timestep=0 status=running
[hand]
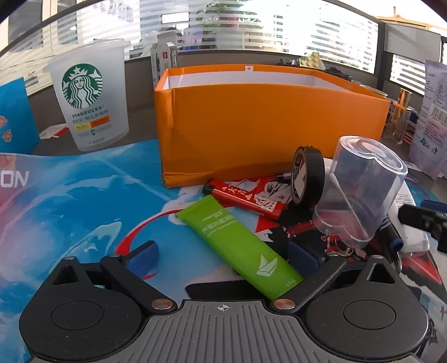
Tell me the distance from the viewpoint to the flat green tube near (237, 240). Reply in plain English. The camera sees the flat green tube near (237, 240) at a depth of 0.154 meters.
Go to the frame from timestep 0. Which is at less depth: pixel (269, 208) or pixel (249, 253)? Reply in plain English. Between pixel (269, 208) and pixel (249, 253), the one closer to the camera is pixel (249, 253).
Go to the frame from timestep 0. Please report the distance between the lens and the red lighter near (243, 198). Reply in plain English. The z-distance from the camera to the red lighter near (243, 198) is 0.189 meters.
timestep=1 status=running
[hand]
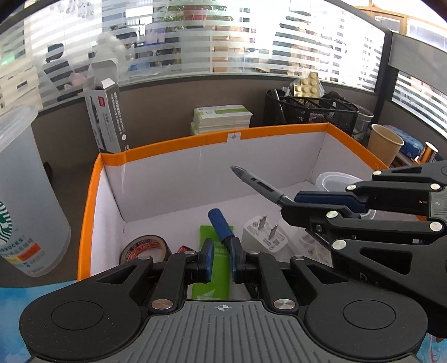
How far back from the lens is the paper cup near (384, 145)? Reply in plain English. Relative to the camera, the paper cup near (384, 145) sits at a depth of 0.294 meters.
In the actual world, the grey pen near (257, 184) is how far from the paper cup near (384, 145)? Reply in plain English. The actual distance between the grey pen near (257, 184) and the paper cup near (384, 145) is close to 0.304 meters.
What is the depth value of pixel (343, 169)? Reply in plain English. Relative to the camera, pixel (343, 169) sits at a depth of 0.246 meters.
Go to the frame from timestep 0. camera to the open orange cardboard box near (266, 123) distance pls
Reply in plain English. The scene depth at the open orange cardboard box near (266, 123) is 0.189 meters.
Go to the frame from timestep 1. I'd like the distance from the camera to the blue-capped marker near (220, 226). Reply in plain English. From where the picture was taken, the blue-capped marker near (220, 226) is about 0.214 meters away.
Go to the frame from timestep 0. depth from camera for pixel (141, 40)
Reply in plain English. From where the picture was taken, pixel (141, 40) is about 0.391 meters away.
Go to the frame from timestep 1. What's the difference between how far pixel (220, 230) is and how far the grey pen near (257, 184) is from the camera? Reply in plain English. The depth of pixel (220, 230) minus the depth of the grey pen near (257, 184) comes out to 0.038 meters.
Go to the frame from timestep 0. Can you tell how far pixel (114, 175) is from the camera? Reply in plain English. The estimated depth of pixel (114, 175) from the camera is 0.240 meters.
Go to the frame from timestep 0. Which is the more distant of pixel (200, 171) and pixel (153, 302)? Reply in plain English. Comparing pixel (153, 302) and pixel (200, 171), the more distant object is pixel (200, 171).
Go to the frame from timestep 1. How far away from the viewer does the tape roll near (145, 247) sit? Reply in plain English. Looking through the camera, the tape roll near (145, 247) is about 0.208 meters away.
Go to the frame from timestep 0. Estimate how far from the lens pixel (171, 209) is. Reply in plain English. The camera sees pixel (171, 209) at a depth of 0.194 meters.
